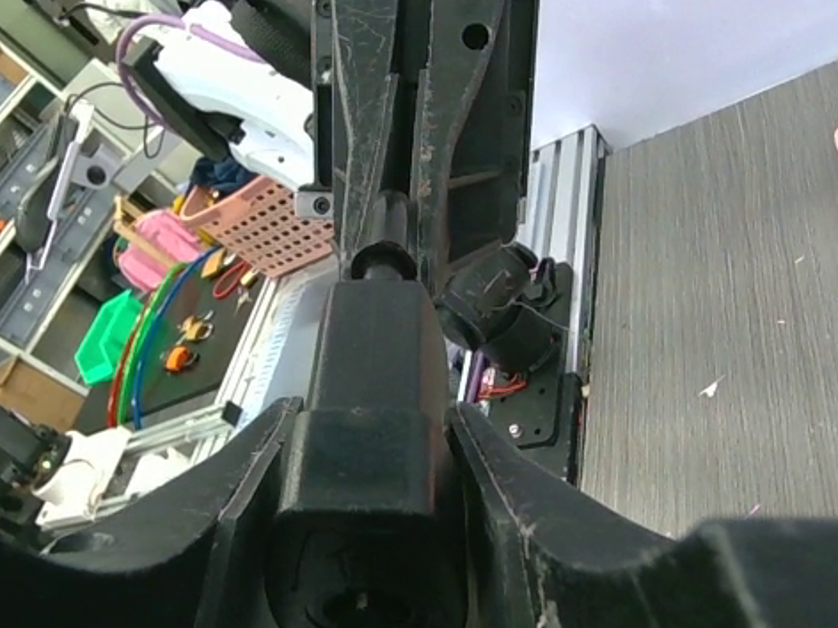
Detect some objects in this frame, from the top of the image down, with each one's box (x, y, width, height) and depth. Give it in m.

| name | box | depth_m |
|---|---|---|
| pink cloth | [117, 209, 85, 84] | 3.489 |
| green plastic bin | [75, 293, 69, 92] | 1.420 |

